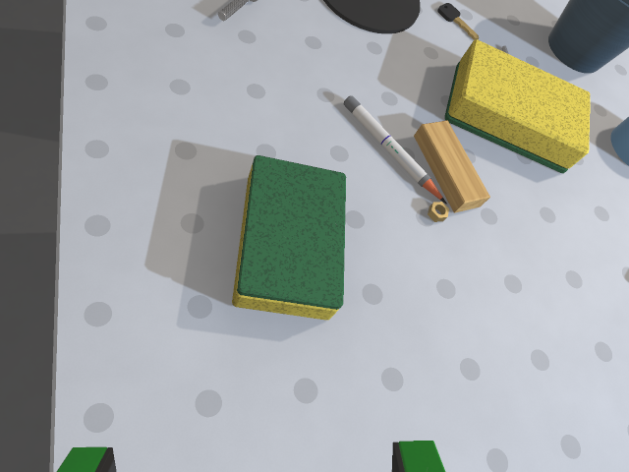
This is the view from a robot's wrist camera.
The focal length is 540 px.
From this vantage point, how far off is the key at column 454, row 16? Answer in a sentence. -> I'd estimate 19.9 in.
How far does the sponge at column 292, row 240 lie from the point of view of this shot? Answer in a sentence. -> Its depth is about 12.6 in.
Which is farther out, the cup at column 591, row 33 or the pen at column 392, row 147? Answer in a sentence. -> It's the cup.
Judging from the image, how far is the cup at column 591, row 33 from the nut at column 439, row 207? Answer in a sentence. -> They're about 9.6 in apart.
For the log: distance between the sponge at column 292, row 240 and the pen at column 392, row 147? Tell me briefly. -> Best guess: 5.0 in.
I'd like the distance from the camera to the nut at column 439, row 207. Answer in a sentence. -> I'd estimate 15.5 in.
